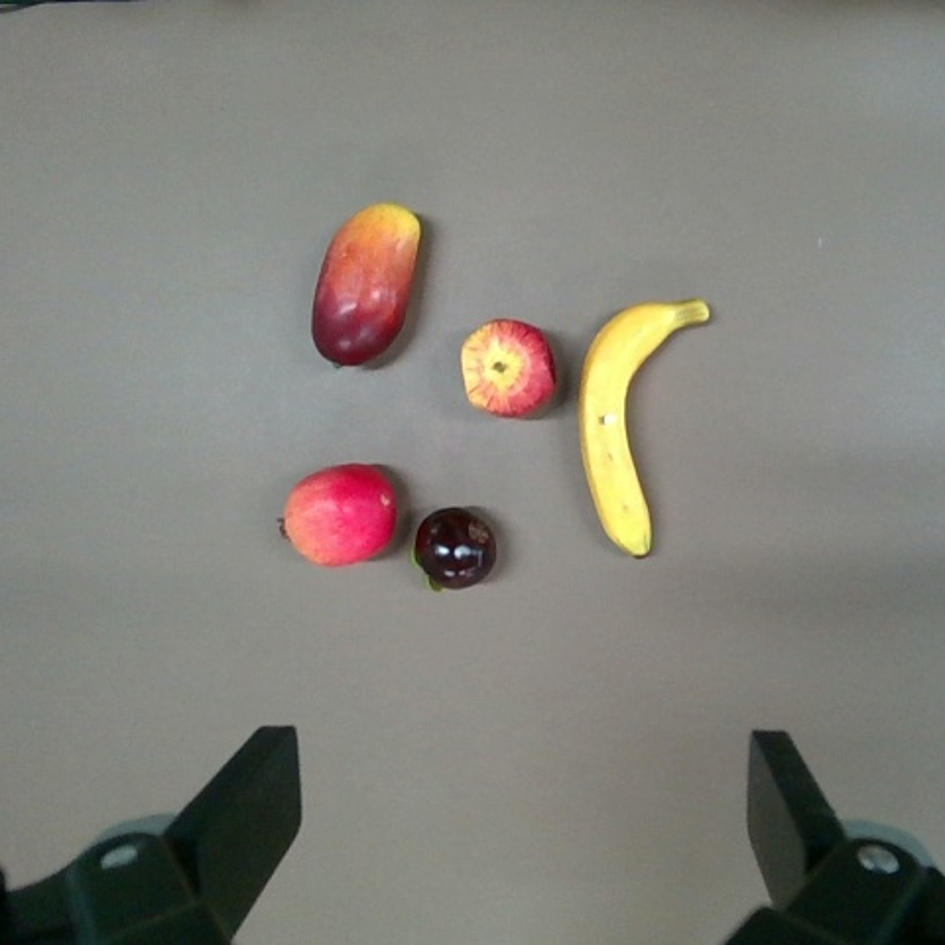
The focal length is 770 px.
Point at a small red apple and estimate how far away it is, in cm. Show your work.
Pixel: (506, 355)
Edge pixels: (508, 319), (508, 416)
Size in pixels = 416 - 319 = 97 px
Real size: about 6.6 cm
Depth = focal length * real size / size in pixels = 770 * 6.6 / 97 = 52.4 cm
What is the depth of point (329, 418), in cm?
59.6
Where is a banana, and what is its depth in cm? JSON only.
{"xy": [636, 329], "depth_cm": 54.3}
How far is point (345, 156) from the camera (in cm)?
57.8
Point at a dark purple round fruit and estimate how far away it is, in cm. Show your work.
Pixel: (453, 550)
Edge pixels: (414, 549), (495, 549)
Size in pixels = 495 - 414 = 81 px
Real size: about 5.8 cm
Depth = focal length * real size / size in pixels = 770 * 5.8 / 81 = 55.1 cm
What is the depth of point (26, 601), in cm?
62.4
